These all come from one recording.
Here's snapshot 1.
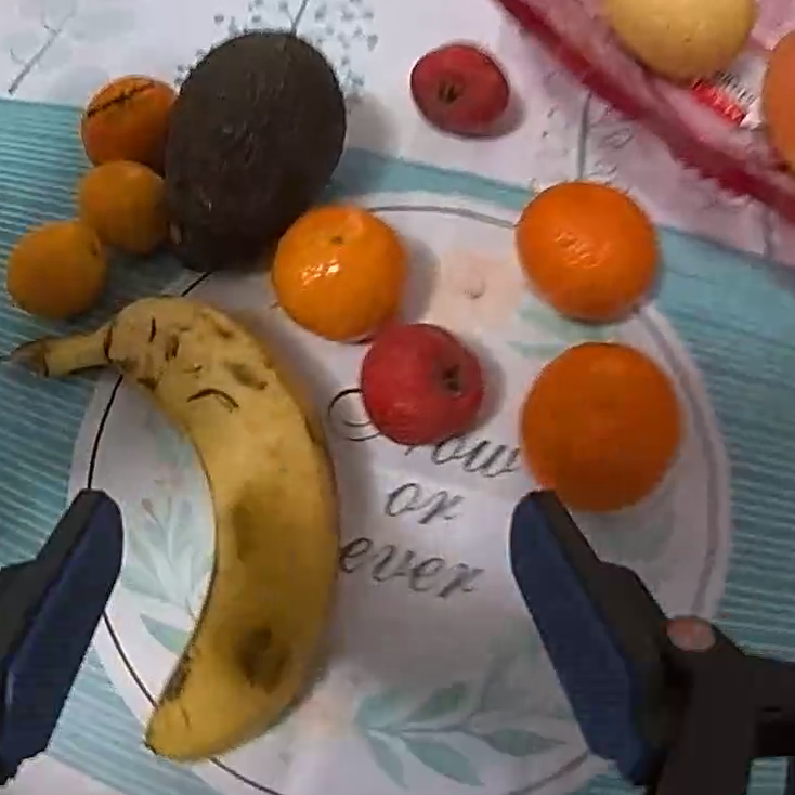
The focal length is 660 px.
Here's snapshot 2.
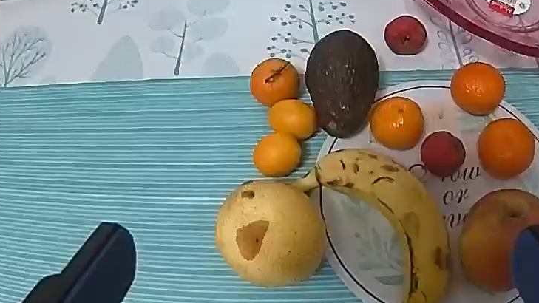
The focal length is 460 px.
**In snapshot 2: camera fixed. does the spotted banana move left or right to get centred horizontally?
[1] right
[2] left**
[2] left

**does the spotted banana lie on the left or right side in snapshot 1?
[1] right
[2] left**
[2] left

